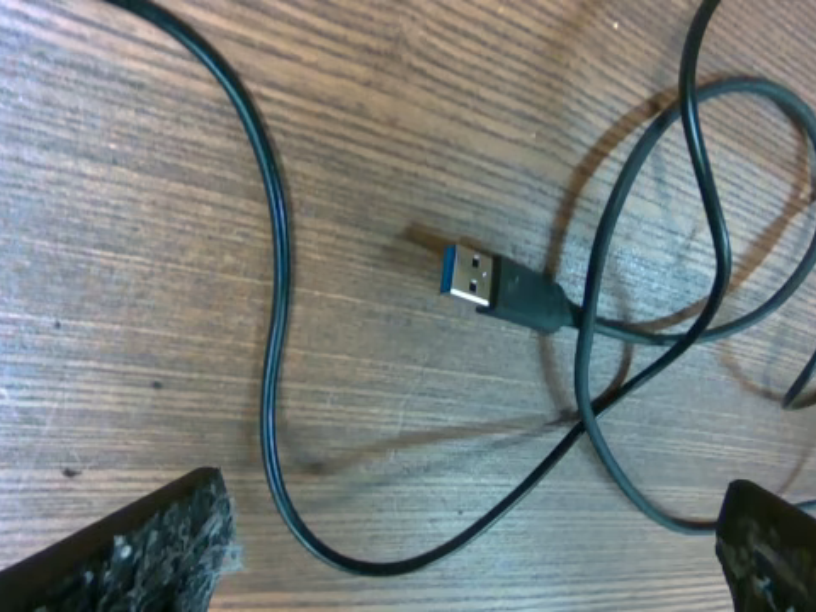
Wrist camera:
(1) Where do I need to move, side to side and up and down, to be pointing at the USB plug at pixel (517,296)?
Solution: Right: 1.0cm, up: 1.3cm
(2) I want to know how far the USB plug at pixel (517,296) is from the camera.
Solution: About 14.0cm
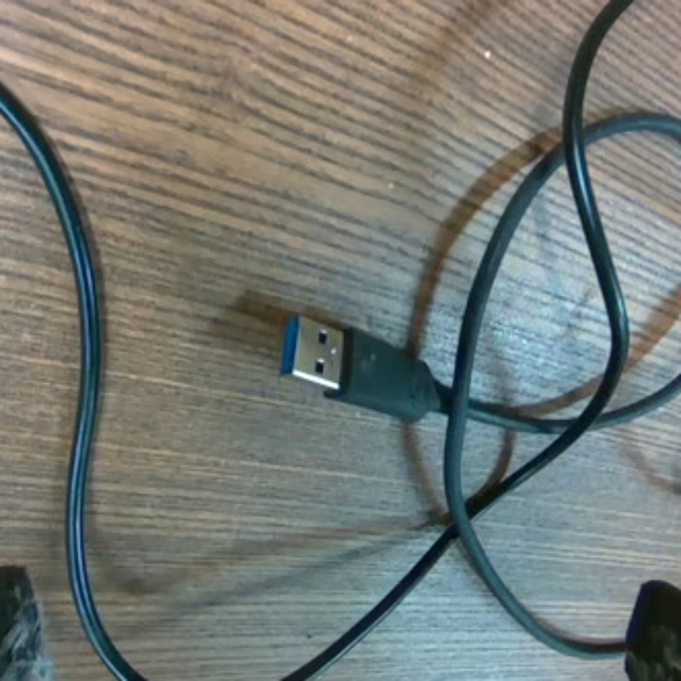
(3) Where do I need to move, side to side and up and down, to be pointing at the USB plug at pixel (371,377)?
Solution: Right: 0.7cm, up: 0.9cm
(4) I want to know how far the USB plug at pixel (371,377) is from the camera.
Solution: About 14.0cm
